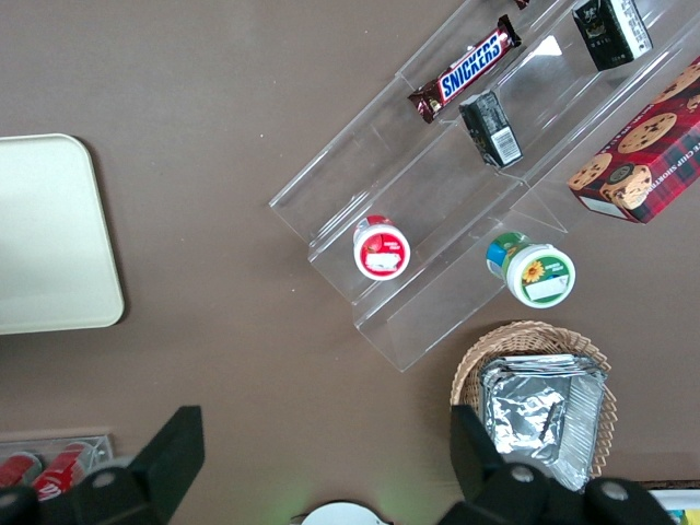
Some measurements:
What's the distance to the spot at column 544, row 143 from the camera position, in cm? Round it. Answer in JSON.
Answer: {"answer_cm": 53}
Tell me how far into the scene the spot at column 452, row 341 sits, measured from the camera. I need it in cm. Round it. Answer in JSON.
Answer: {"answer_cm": 63}
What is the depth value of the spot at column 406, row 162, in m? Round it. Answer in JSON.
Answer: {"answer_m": 0.55}
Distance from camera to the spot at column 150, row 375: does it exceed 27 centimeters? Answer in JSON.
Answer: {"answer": true}
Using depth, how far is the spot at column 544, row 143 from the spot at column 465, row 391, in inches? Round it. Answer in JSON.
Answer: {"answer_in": 14}
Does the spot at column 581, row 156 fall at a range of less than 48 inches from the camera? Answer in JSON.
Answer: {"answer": true}
